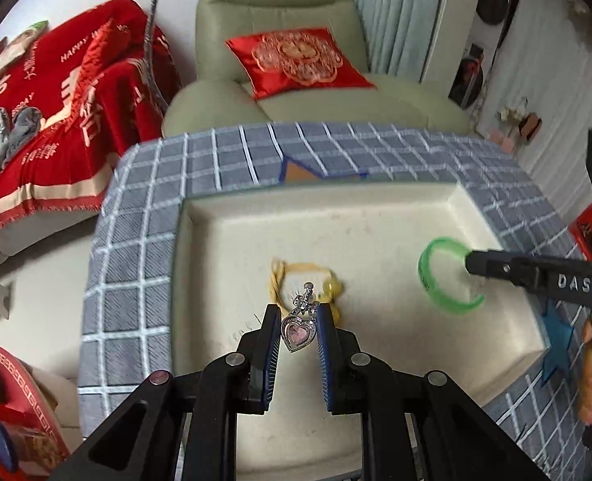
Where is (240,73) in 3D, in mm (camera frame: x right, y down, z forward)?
(-205, -618, 756)

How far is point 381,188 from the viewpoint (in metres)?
0.224

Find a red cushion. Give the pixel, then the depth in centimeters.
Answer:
(300, 59), 65.3 centimeters

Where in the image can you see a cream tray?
(337, 222)

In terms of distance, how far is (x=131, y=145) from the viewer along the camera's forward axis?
1.865ft

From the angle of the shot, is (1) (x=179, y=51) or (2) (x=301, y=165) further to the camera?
(1) (x=179, y=51)

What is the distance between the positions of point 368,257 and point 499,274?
108 millimetres

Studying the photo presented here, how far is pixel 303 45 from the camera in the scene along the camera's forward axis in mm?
670

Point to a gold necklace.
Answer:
[280, 274]

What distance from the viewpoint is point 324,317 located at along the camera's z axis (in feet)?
0.343

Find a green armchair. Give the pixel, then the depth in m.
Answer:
(296, 91), 0.647 m

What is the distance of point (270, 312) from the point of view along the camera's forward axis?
0.109 m

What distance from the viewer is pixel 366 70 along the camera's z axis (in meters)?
0.976

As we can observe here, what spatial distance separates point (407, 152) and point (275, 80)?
0.522 metres

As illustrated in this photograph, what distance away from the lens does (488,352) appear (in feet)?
0.500

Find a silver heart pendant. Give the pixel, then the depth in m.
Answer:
[297,333], 0.124 m

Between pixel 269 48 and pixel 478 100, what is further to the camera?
pixel 478 100

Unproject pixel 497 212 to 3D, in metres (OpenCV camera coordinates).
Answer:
(0.282, -0.042, 0.264)

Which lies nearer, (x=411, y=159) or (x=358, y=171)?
(x=358, y=171)

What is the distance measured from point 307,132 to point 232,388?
328mm

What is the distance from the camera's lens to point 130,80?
1.513ft

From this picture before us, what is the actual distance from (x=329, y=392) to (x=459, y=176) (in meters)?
0.356

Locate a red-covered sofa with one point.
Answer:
(54, 91)
